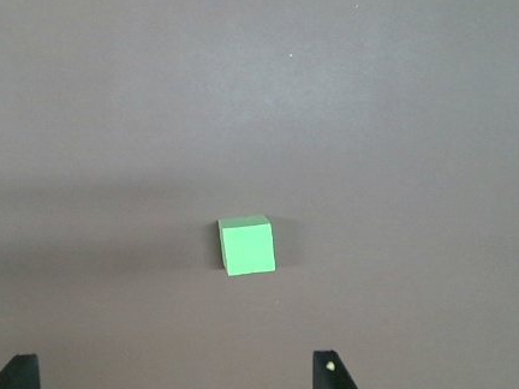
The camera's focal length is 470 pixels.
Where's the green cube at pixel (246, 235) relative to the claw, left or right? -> right
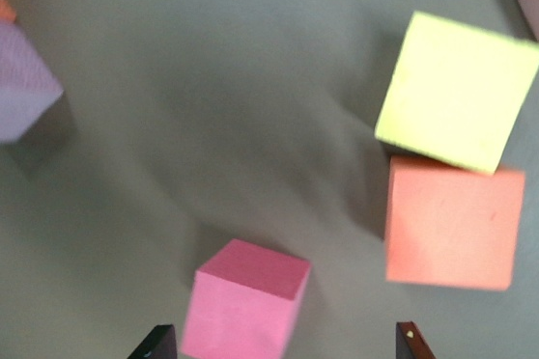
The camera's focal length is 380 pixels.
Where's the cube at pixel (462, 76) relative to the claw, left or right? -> right
